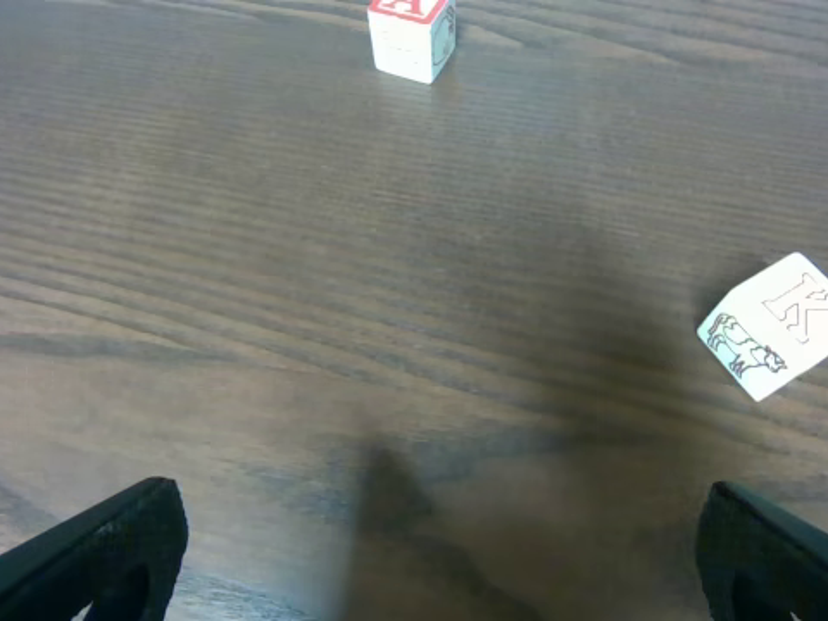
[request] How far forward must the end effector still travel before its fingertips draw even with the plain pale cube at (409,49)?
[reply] about 20.2cm
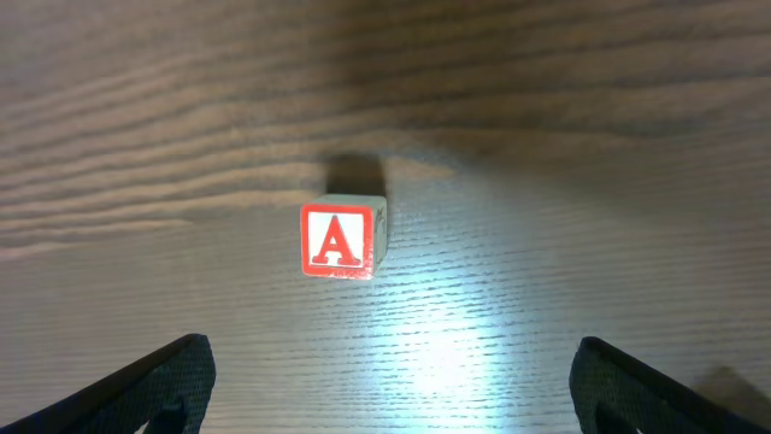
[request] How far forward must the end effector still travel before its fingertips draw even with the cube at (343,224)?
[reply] about 6.8cm
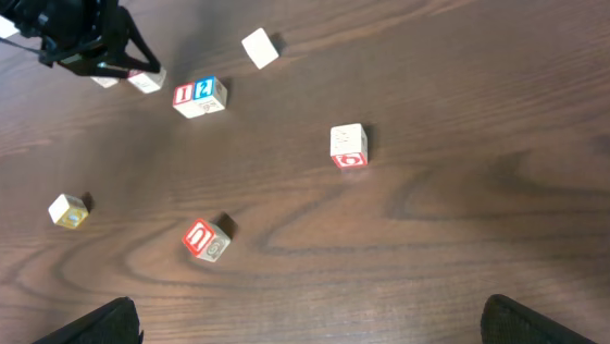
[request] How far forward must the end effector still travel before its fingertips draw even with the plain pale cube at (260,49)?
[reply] about 39.3cm
